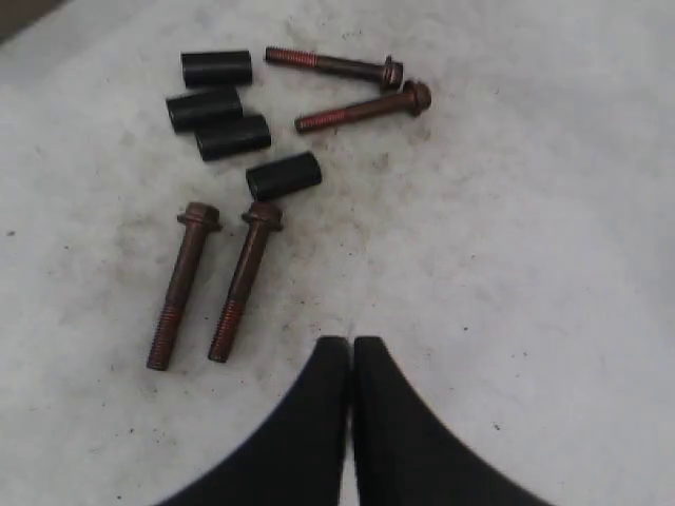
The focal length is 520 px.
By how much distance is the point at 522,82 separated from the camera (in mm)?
307

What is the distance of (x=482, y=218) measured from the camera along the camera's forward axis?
273 mm

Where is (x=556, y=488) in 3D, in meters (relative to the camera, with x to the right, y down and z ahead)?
(0.098, 0.116, 0.236)

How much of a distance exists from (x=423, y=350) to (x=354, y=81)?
148 millimetres

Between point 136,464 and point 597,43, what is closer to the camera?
point 136,464

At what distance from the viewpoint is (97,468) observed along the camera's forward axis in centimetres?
20.4

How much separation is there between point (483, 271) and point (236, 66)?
161mm

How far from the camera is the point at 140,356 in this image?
22.0 cm

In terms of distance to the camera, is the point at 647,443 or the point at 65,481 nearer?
the point at 65,481

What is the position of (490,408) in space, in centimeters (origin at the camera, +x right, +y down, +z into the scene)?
(7.0, 8.2, 24.2)

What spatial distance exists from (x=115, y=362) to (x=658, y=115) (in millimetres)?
327

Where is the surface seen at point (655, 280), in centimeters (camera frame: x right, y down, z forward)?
(16.9, 2.7, 28.0)

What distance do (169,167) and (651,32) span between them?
31.2 cm

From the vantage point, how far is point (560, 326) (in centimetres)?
26.2

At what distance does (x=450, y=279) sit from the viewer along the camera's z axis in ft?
0.848

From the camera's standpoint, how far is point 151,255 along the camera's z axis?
0.770ft

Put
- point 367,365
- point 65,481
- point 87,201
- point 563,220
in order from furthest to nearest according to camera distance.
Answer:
point 563,220 → point 87,201 → point 65,481 → point 367,365

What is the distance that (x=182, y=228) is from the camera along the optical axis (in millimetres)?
242

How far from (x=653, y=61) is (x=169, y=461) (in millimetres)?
354

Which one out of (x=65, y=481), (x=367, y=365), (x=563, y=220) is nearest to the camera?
(x=367, y=365)

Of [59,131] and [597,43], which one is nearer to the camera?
[59,131]

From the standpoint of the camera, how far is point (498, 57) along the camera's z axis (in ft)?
1.018

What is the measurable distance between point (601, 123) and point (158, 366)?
0.273 metres
